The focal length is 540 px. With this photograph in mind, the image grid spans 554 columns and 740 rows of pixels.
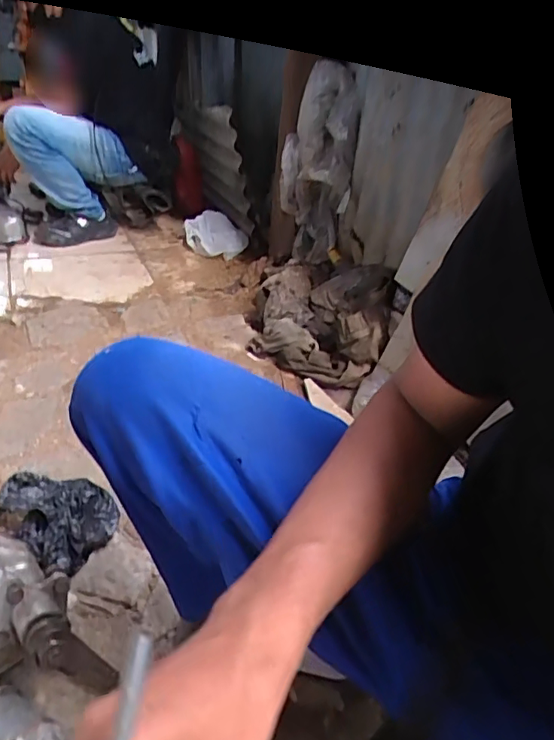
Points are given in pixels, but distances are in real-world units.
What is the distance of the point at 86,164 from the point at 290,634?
1832mm

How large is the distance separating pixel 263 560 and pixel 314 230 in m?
1.374

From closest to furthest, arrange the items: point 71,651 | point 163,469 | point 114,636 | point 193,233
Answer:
point 163,469
point 71,651
point 114,636
point 193,233

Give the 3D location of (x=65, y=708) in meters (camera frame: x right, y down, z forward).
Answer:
(-0.239, 0.383, 0.609)

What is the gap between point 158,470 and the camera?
40.0 centimetres

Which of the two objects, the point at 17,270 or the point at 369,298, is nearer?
the point at 369,298

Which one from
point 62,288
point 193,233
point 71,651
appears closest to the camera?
point 71,651

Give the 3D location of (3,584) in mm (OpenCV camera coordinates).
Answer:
(-300, 235, 591)

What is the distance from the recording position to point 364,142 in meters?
1.319

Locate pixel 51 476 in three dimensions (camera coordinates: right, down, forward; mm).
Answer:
(-364, 172, 870)

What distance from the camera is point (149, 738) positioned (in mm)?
206

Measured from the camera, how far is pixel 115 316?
55.51 inches

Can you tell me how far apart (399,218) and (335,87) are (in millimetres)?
414

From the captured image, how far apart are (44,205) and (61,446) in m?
1.500

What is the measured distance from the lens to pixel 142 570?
77.1 cm

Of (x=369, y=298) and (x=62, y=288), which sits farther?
(x=62, y=288)

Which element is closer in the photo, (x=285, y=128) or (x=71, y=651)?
(x=71, y=651)

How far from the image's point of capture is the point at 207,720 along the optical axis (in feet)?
0.715

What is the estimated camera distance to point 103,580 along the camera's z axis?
750 mm

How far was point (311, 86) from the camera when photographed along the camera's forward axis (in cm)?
137.1

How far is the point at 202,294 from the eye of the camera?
5.189 ft

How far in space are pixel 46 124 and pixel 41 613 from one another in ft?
4.915

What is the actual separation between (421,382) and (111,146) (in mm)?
1669
